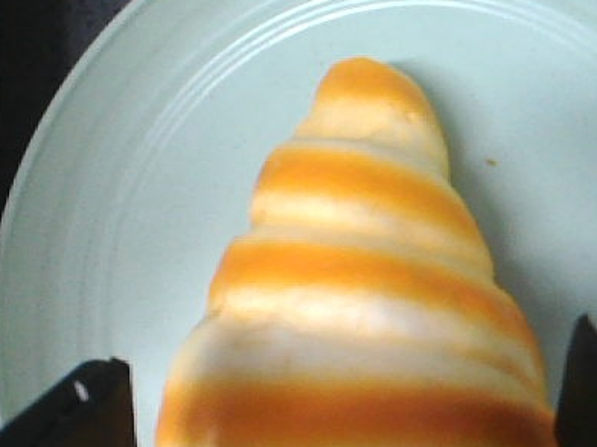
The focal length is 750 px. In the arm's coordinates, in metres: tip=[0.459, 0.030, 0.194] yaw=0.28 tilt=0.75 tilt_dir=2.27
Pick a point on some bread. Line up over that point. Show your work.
Bread: at (354, 434)
Where the gripper would land: (368, 412)
Gap right in the picture ≈ -0.003 m
Gap up in the picture ≈ -0.003 m
Picture right, in the arm's axes = (cos(yaw), sin(yaw)) = (cos(0.28), sin(0.28)) = (0.961, 0.276)
Picture up, in the arm's axes = (-sin(yaw), cos(yaw)) = (-0.276, 0.961)
Move = gap right * picture right + gap up * picture up = -0.003 * (0.961, 0.276) + (-0.003) * (-0.276, 0.961) = (-0.002, -0.004) m
Goal = tip + move = (0.459, 0.030) + (-0.002, -0.004) = (0.457, 0.026) m
Distance to move = sqrt((-0.002)^2 + (-0.004)^2) = 0.004 m
Lined up already (within 0.02 m)? 0.004 < 0.02, so yes
